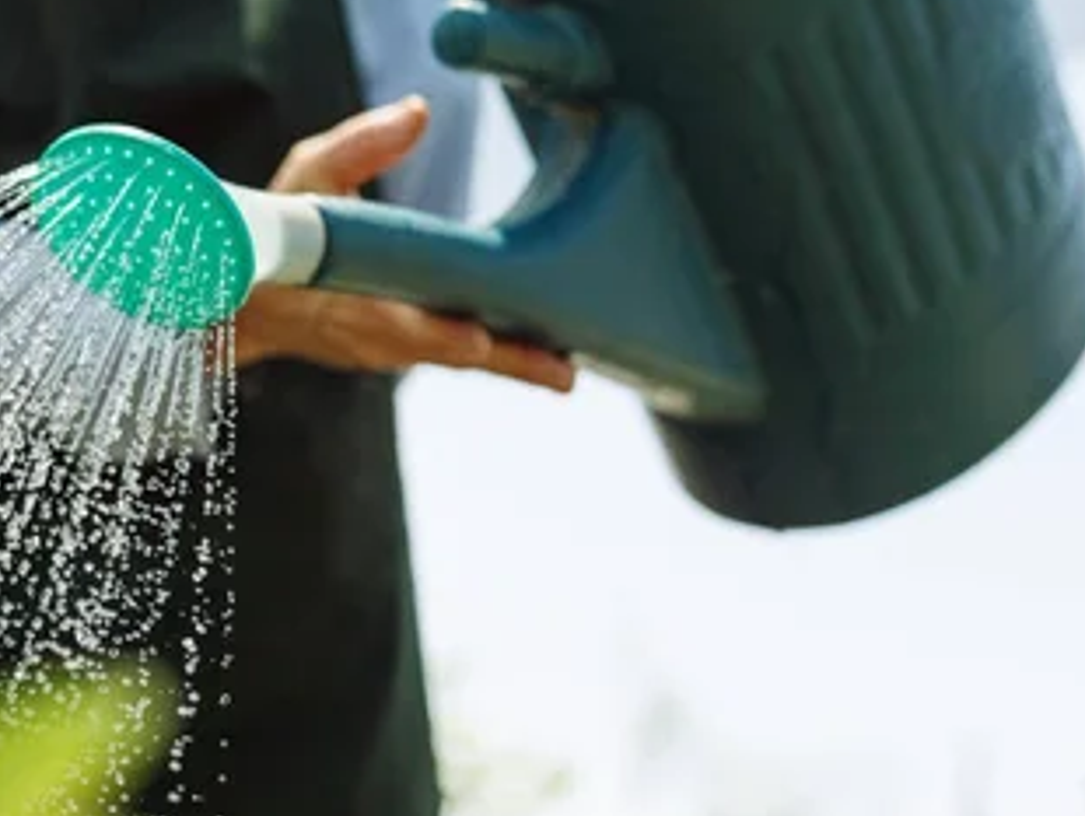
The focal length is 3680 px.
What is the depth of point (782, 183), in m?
1.611
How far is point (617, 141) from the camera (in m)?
1.618
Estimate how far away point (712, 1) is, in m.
1.595
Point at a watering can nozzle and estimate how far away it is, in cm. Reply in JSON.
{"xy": [488, 274], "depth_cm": 152.0}
